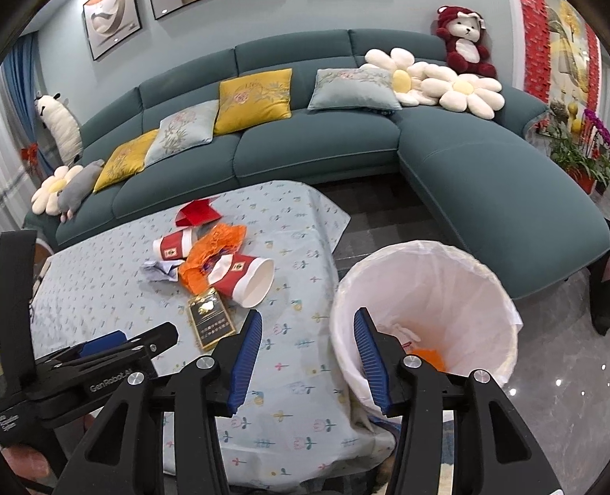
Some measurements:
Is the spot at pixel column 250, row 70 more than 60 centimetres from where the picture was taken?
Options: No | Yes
Yes
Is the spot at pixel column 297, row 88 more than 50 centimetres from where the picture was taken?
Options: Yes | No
Yes
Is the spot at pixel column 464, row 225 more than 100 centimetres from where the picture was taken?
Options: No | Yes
No
